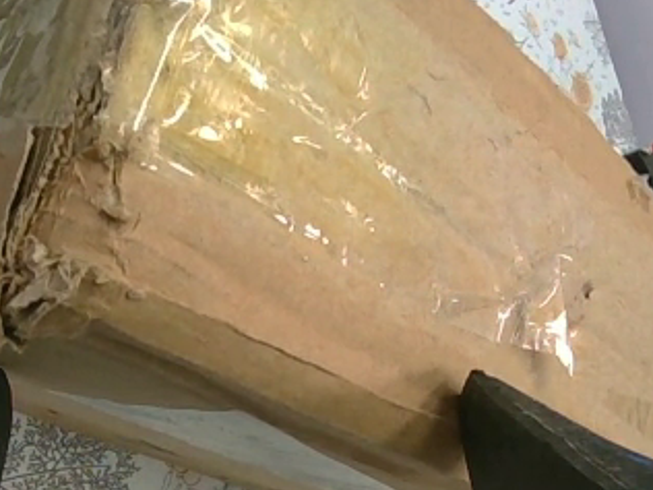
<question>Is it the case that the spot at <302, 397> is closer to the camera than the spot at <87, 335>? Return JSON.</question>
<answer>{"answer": false}</answer>
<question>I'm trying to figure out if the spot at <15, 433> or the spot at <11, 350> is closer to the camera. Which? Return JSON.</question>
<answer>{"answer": "spot at <11, 350>"}</answer>
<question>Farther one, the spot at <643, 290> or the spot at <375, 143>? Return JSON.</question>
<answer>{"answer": "spot at <643, 290>"}</answer>
